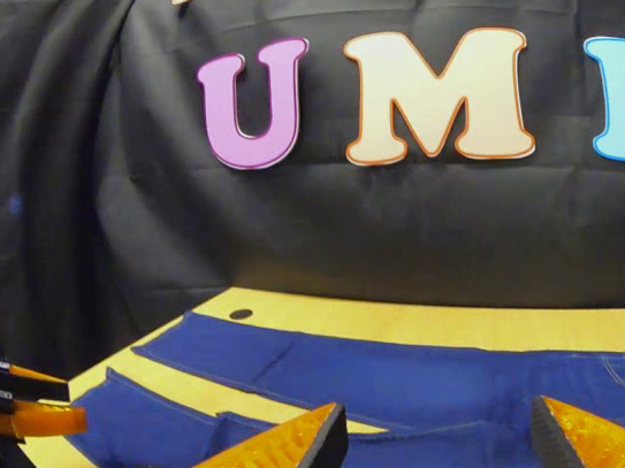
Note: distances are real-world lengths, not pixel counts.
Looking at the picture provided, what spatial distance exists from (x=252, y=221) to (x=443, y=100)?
53.3 cm

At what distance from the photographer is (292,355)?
2.059 ft

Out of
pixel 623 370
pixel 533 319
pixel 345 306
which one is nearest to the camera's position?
pixel 623 370

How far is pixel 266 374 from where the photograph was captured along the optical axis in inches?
22.68

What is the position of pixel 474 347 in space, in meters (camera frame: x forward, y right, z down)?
(0.555, 0.264, 0.223)

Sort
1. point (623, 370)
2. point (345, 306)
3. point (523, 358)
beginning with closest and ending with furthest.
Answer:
point (623, 370) < point (523, 358) < point (345, 306)

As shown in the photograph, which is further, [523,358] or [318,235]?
[318,235]

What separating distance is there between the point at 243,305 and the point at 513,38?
918 mm

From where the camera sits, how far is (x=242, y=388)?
1.770 feet

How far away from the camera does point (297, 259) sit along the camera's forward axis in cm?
88.6

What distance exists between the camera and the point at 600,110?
0.550 meters

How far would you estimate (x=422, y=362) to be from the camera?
538 millimetres

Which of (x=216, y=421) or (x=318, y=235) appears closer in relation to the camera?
(x=216, y=421)

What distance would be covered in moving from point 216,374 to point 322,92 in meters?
0.669

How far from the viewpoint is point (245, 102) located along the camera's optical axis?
2.746ft

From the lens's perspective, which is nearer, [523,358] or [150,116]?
[523,358]

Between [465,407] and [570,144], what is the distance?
606 mm

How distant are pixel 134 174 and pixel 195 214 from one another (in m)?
0.258

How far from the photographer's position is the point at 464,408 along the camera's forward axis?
1.326ft

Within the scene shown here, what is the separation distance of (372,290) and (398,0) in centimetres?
76.9

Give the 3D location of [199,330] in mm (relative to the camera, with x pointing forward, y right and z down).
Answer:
(761, -258, 226)

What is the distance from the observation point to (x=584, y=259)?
0.626m

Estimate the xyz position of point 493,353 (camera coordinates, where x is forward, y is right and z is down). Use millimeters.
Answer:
(519, 282, 225)
